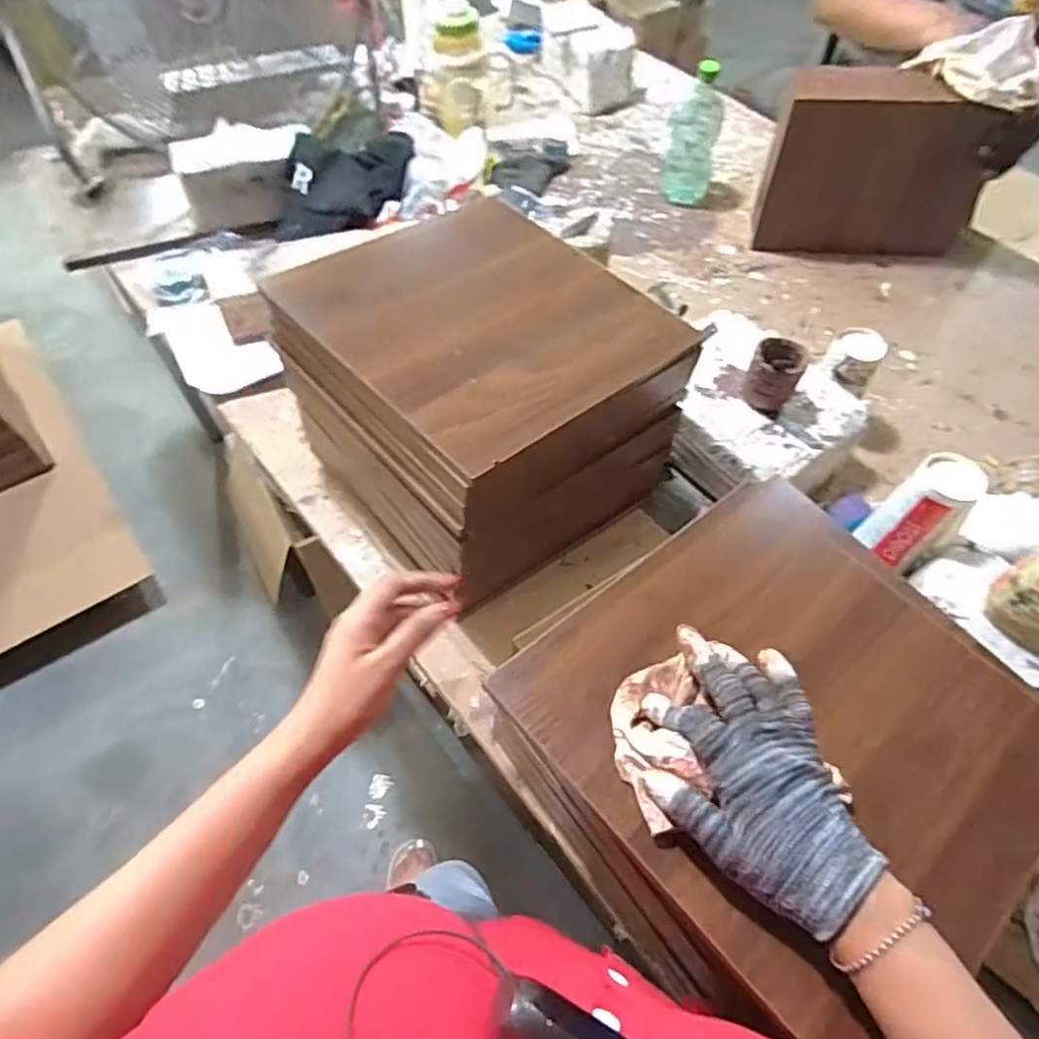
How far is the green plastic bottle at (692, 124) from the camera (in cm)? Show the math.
Edges: (708, 58), (679, 206)
True size ≈ 26.3 cm
Size in pixels = √((708 - 679)² + (206 - 58)²) = 151 px
Focal length ≈ 620 px
Distance from the camera = focal length · true size / size in pixels = 620 · 26.3 / 151 = 108.0 cm
